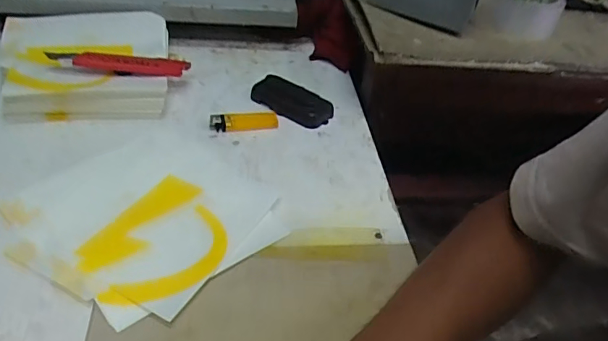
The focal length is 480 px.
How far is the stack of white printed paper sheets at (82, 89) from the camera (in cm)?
59.3
